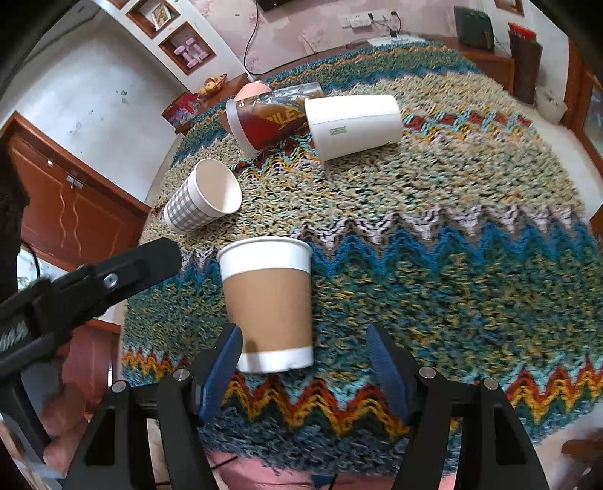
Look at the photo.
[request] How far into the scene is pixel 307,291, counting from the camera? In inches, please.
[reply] Close to 6.1 in.
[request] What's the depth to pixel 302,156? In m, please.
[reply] Roughly 0.251 m.
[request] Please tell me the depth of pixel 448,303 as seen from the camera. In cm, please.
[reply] Roughly 14.1 cm.
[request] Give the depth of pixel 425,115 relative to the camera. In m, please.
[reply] Somewhere near 0.201 m.
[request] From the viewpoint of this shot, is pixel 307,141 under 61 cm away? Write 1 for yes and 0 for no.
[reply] 1
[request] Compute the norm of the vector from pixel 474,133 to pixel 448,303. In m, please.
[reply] roughly 0.187 m
